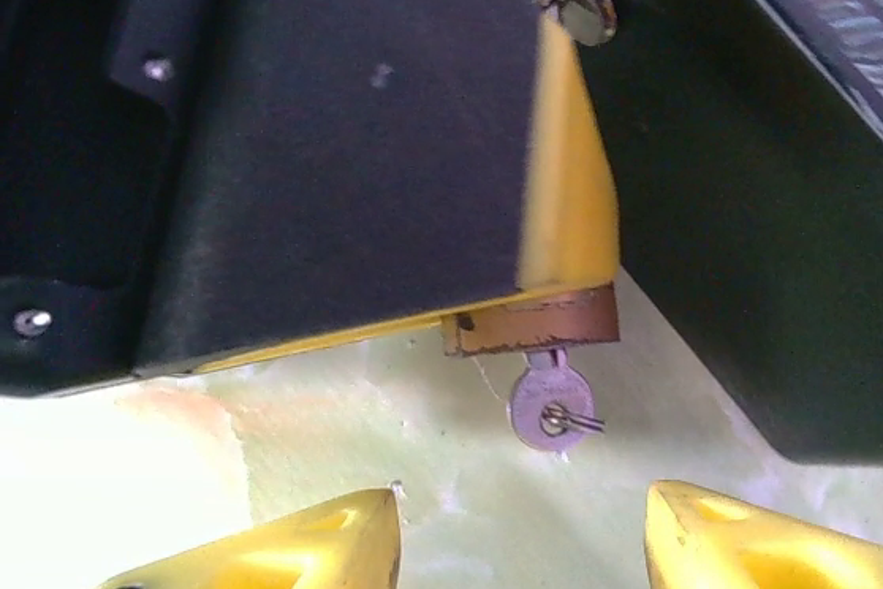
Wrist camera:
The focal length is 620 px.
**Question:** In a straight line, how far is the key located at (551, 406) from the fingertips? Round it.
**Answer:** 2cm

